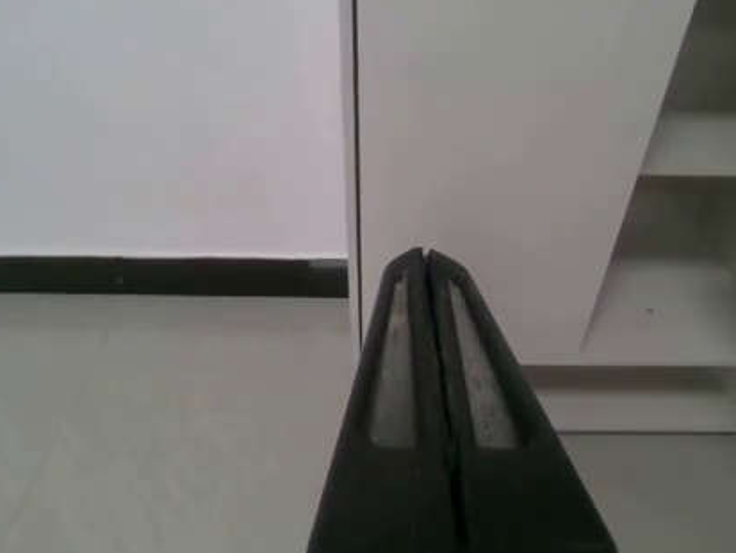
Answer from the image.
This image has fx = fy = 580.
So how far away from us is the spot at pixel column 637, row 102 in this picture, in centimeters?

43.1

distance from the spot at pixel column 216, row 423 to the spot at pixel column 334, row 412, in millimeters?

143

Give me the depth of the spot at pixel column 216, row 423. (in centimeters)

69.7

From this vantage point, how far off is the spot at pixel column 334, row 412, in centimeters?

71.3

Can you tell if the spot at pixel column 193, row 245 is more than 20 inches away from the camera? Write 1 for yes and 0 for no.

1

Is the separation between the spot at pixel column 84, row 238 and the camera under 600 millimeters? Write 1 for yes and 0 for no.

0

